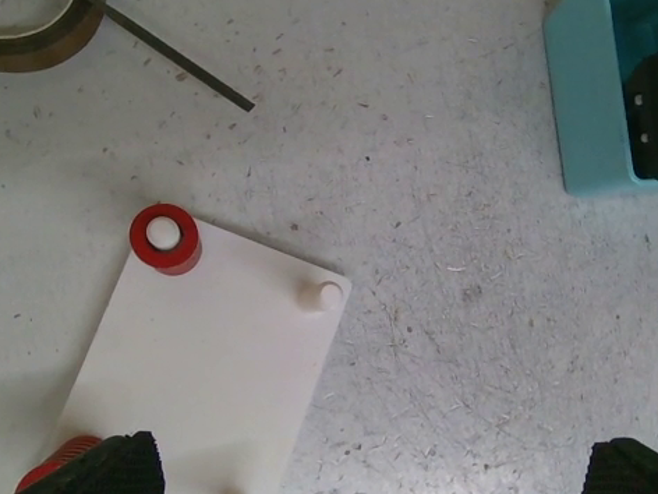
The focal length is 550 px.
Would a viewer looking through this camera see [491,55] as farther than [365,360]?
Yes

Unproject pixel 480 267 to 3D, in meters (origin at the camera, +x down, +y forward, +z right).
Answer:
(0.013, 0.347, 0.098)

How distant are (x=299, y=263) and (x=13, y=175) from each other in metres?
0.16

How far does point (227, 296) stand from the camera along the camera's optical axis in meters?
0.31

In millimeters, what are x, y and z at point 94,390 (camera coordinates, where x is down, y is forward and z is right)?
(75, 292, -123)

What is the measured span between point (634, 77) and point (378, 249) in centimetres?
17.6

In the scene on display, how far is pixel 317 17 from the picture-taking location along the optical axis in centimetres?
35.4

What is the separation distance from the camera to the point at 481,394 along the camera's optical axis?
0.34 m

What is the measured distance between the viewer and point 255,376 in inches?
12.01

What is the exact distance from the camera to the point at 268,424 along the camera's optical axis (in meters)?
0.30

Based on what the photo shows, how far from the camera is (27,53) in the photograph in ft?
0.99

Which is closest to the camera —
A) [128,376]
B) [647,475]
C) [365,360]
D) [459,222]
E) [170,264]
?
[647,475]

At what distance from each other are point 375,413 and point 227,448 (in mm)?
88

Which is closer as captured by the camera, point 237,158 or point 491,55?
point 237,158

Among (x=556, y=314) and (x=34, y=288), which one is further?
(x=556, y=314)

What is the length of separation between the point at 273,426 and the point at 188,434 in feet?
0.15

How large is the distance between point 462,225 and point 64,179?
0.23m

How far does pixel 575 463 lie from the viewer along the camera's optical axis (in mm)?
340

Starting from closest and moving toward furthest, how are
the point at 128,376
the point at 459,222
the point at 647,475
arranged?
the point at 647,475 → the point at 128,376 → the point at 459,222

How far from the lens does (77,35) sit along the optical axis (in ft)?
1.03

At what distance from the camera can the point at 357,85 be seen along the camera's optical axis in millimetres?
352

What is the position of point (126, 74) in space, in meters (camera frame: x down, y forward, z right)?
(-0.098, 0.327, -0.116)

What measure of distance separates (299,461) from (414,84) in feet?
0.81
